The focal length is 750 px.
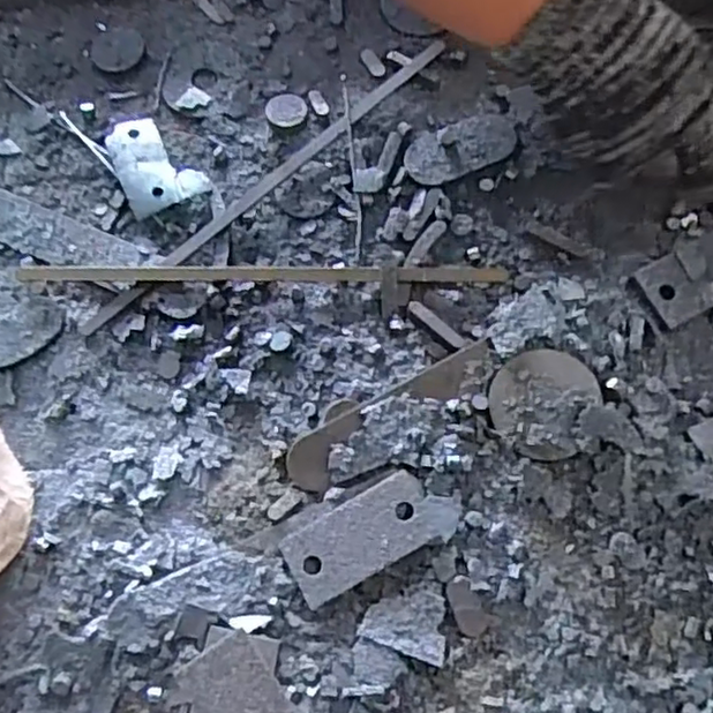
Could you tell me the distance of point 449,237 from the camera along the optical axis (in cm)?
57.9

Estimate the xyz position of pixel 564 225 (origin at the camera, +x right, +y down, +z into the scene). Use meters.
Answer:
(0.162, -0.102, 0.584)

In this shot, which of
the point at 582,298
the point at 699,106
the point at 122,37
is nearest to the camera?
the point at 699,106

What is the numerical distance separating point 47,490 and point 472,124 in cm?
42.7

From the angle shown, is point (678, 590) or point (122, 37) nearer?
point (678, 590)

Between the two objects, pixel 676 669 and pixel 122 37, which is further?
pixel 122 37

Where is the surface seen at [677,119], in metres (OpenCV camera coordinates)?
(0.189, -0.140, 0.442)

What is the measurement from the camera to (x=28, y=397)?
1.820ft

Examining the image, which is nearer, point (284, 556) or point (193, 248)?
point (284, 556)

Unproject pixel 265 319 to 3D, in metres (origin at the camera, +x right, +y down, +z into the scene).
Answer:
(-0.068, -0.028, 0.565)

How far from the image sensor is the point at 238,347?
1.834 ft

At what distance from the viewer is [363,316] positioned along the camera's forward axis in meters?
0.565

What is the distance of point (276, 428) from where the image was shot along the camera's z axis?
542mm

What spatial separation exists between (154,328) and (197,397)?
0.213 ft

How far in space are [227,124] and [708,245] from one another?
1.275 feet

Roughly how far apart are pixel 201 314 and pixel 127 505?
14.8 cm

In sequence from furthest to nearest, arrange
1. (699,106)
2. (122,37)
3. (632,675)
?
(122,37) > (632,675) > (699,106)

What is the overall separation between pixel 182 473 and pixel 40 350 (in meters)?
0.145

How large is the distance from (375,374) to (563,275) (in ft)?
0.537

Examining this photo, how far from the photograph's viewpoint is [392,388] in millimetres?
546

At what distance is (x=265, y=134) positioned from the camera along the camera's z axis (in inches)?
24.06

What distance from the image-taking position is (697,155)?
1.495 feet

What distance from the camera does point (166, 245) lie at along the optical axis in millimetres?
581
